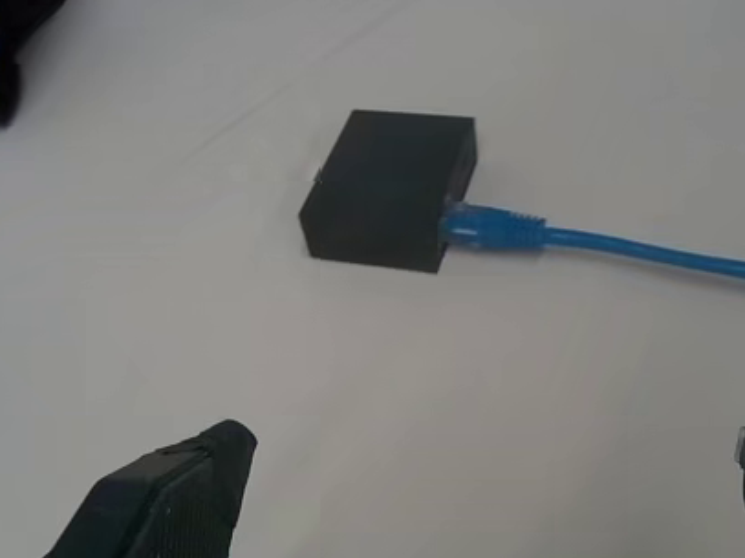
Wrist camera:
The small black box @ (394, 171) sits 21.7 cm from the camera.
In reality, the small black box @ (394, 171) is 4.4 cm wide.
